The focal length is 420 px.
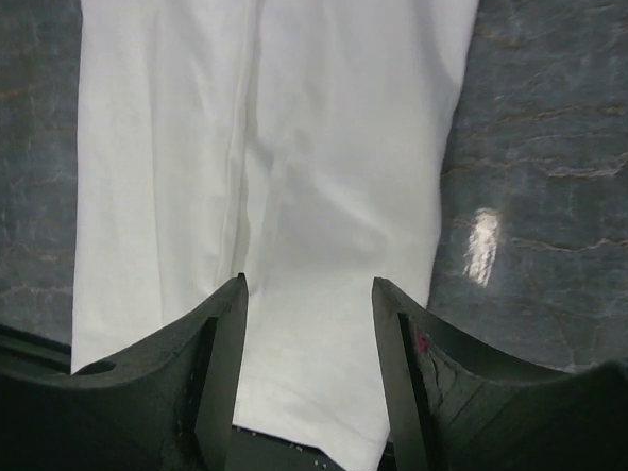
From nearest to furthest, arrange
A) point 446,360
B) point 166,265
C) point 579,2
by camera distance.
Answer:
point 446,360
point 579,2
point 166,265

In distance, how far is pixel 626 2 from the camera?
19.8cm

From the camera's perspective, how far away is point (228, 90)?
0.814 ft

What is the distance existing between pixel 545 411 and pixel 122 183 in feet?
0.929

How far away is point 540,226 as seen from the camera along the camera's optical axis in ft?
0.724

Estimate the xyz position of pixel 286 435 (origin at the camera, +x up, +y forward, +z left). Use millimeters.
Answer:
(-132, 275, 18)

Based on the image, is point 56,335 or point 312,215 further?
point 56,335

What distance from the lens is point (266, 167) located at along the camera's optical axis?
251 millimetres

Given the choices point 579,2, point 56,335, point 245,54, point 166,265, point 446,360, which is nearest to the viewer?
point 446,360

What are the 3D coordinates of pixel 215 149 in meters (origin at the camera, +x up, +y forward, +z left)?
(0.053, 0.256, 0.061)

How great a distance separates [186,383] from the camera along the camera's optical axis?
0.078m

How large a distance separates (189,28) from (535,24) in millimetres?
196

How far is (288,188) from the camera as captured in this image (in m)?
0.250

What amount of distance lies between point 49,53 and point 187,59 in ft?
0.377

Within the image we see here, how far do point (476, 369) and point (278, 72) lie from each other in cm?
21.3

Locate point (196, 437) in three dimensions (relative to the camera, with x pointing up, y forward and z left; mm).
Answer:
(-41, 84, 24)

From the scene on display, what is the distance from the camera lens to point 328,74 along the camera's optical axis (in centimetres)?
23.5

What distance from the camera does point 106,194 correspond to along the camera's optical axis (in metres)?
0.281

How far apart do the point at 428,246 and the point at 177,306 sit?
6.31 inches

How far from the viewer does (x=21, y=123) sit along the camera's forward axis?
301 mm

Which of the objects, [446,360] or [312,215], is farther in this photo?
[312,215]

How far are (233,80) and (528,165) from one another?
17.4cm
